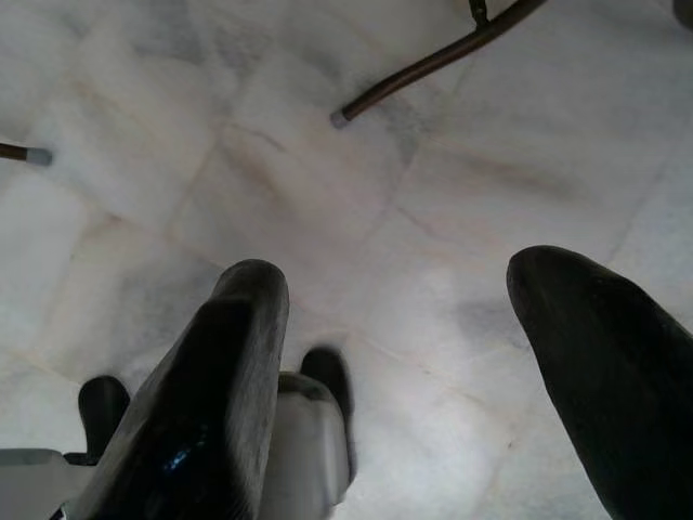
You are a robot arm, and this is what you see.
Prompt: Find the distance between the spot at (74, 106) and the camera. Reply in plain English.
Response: The distance from the camera to the spot at (74, 106) is 68.9 centimeters.

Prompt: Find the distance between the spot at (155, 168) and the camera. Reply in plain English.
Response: The distance from the camera to the spot at (155, 168) is 67.3 centimeters.

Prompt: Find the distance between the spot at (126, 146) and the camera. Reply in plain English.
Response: The distance from the camera to the spot at (126, 146) is 67.8 centimeters.

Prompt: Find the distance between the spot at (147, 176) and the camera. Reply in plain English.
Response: The distance from the camera to the spot at (147, 176) is 67.2 centimeters.

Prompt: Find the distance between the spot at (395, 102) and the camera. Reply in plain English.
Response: The distance from the camera to the spot at (395, 102) is 67.5 centimeters.

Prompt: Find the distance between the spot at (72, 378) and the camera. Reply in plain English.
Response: The distance from the camera to the spot at (72, 378) is 64.0 centimeters.

